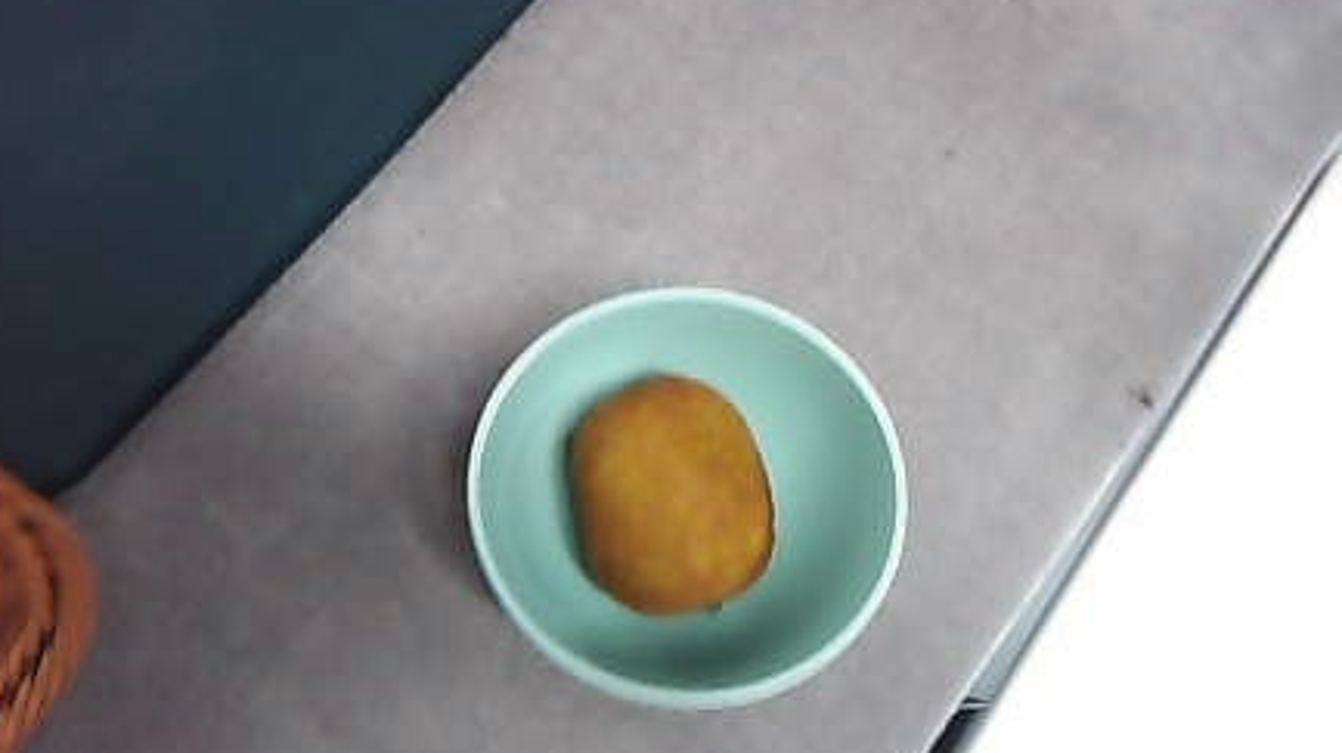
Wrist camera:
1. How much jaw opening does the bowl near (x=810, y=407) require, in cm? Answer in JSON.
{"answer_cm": 12.0}
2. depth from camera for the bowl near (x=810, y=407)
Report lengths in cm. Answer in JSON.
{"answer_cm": 41.5}
